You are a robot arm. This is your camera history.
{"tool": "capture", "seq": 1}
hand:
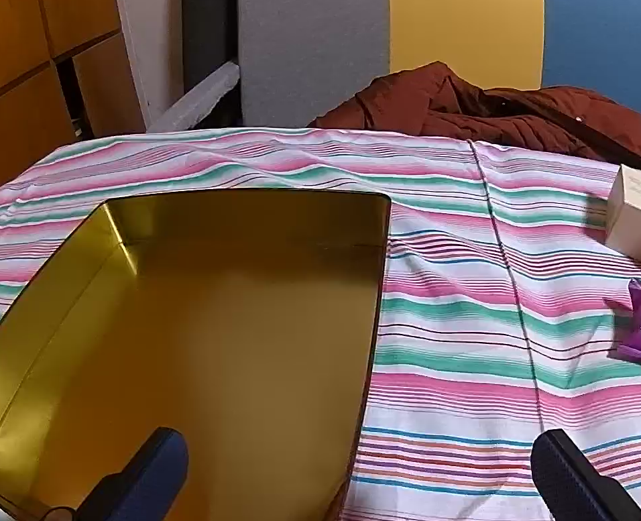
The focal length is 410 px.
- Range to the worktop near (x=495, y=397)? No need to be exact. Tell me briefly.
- 0.21 m, roughly.
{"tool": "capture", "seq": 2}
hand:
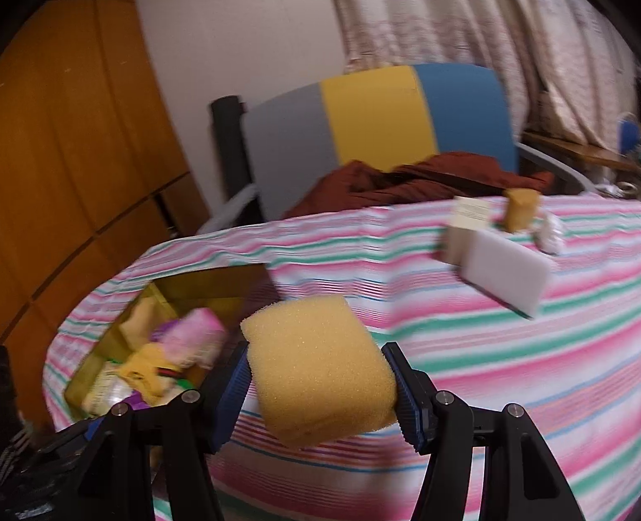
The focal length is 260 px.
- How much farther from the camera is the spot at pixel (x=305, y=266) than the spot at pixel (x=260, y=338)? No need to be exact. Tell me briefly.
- Around 0.25 m, I think.
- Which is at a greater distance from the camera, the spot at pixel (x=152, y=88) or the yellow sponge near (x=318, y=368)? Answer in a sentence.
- The farther one is the spot at pixel (x=152, y=88).
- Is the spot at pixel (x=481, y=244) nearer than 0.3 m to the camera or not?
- Yes.
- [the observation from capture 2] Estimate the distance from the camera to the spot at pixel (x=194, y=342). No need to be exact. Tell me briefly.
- 0.22 m.
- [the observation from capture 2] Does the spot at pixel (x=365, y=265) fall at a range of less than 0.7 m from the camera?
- Yes.
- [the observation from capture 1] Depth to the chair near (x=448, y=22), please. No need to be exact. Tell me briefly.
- Approximately 0.82 m.
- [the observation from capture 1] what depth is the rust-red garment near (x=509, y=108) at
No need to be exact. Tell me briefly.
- Roughly 0.58 m from the viewpoint.
